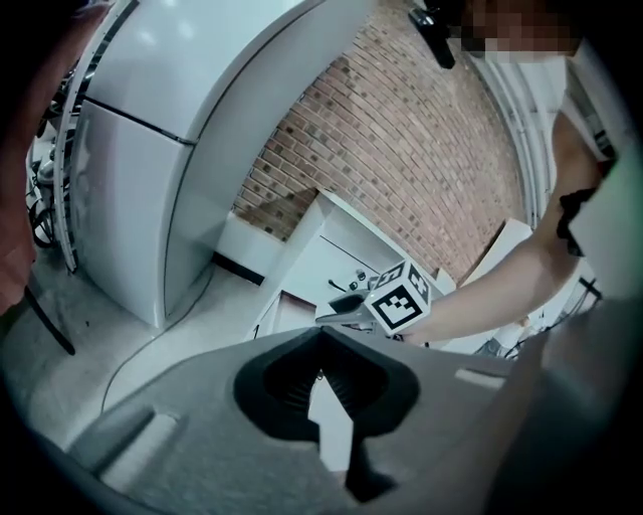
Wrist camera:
Q1. Going by depth from the camera, is the point at column 323, row 272 the nearer one relative to the point at column 283, row 249?
A1. yes

Q2. In this picture, how far from the camera is the point at column 398, row 199? Report lengths in centimeters. Round it. Leave out the unit.
A2. 88

Q3. Checking: how far is the point at column 396, row 155 from my camera right now? Report lengths in centimeters. Round it. Leave out the unit.
A3. 75

Q4. Guess how far the point at column 247, row 255 is from the lens. Report lengths in centimeters. Round it. Leave out the unit.
A4. 89

